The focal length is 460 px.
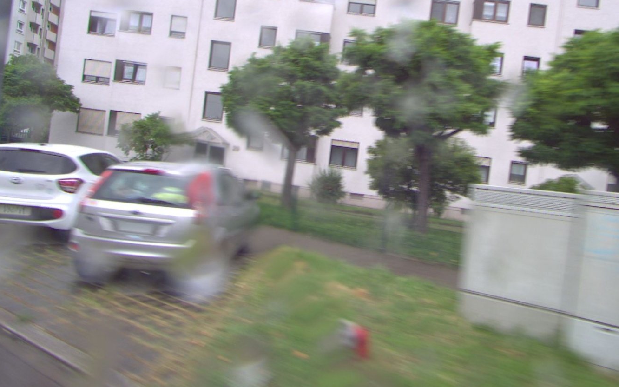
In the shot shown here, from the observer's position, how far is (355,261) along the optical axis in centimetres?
832

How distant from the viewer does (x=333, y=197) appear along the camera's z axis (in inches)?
930

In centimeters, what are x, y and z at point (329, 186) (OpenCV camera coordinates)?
(106, -32, 2340)

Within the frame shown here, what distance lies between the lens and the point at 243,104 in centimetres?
1247

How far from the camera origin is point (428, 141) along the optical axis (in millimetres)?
9303

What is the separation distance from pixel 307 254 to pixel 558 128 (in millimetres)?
5253

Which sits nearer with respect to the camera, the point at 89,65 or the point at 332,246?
the point at 332,246

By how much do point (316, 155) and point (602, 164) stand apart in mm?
18722

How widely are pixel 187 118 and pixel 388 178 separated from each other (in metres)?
16.1

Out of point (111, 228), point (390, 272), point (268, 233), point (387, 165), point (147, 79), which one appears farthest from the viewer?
point (147, 79)

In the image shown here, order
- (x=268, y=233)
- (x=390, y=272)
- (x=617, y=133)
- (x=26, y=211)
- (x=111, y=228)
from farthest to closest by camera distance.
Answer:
(x=268, y=233) → (x=617, y=133) → (x=26, y=211) → (x=390, y=272) → (x=111, y=228)

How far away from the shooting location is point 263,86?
12306 millimetres

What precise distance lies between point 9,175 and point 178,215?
3.64 m

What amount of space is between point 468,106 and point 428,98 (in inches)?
32.7

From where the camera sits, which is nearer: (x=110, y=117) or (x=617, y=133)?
(x=617, y=133)

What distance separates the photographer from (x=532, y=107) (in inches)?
361

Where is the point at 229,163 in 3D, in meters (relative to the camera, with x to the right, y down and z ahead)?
(-4.37, -1.62, 26.18)

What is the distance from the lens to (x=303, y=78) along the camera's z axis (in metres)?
12.8

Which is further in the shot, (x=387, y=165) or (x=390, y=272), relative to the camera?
(x=387, y=165)

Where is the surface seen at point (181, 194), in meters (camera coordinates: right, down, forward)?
(-1.47, 0.01, 5.55)

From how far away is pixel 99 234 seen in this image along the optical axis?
538 centimetres

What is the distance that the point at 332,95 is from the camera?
1318cm

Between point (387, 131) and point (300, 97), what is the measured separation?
2851 millimetres
